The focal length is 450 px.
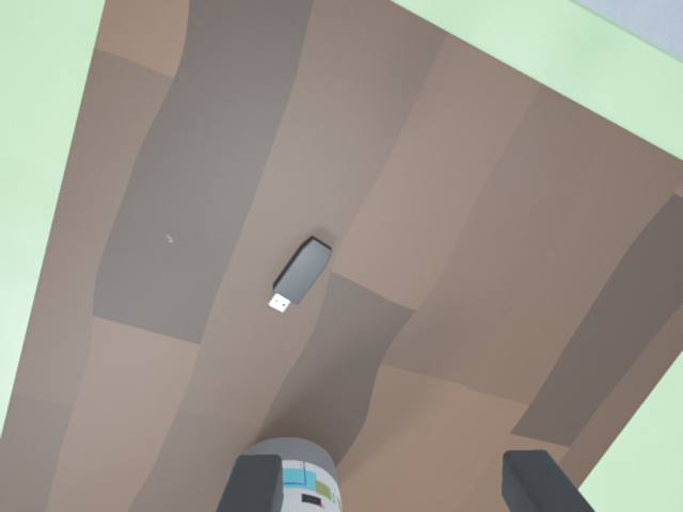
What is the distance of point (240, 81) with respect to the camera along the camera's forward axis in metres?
0.163

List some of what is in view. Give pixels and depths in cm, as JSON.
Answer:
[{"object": "plug", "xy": [300, 273], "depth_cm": 18.6}]

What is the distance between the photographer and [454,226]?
19.7 centimetres

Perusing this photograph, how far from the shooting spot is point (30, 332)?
18.6 cm

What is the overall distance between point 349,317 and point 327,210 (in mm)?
52

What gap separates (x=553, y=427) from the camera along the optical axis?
0.251 meters

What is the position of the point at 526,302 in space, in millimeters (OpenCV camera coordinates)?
(90, 23, 217)

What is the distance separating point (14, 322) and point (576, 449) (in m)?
0.295

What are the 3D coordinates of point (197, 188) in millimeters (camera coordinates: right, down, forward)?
(-56, -26, 175)

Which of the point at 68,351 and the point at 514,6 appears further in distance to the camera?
the point at 68,351

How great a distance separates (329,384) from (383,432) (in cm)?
4.4

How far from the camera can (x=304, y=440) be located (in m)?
0.228

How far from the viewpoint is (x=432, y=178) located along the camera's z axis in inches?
7.37

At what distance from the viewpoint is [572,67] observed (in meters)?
0.180

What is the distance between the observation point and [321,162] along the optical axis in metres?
0.178

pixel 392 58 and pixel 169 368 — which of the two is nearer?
pixel 392 58

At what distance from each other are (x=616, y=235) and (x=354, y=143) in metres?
0.133

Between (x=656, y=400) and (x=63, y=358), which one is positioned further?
(x=656, y=400)
